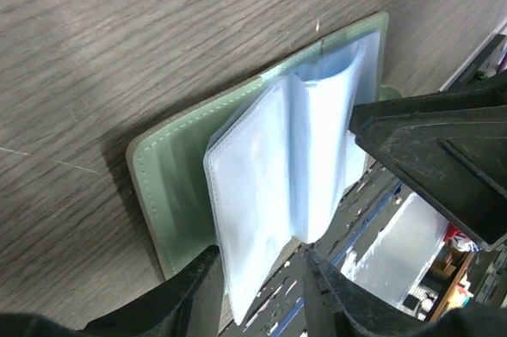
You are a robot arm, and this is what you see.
Within 42 mm, is the end effector aimed at the green cover at pixel 164,154? Write 1 for yes and 0 for no. Answer: 0
